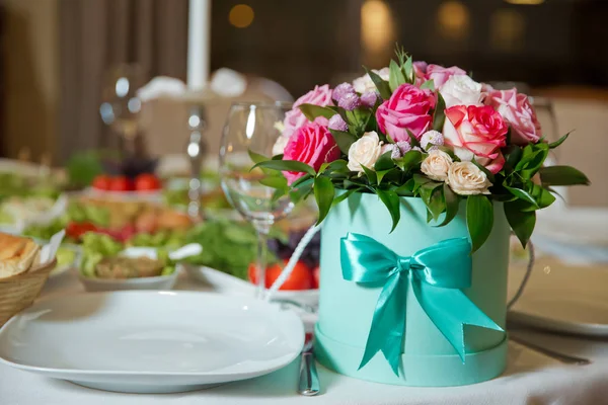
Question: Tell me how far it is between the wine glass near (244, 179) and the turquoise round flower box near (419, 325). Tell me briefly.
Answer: ~9.6 inches

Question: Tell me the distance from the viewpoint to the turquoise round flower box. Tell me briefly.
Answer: 38.8 inches or so.

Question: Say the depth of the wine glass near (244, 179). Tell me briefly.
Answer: Close to 44.1 inches.

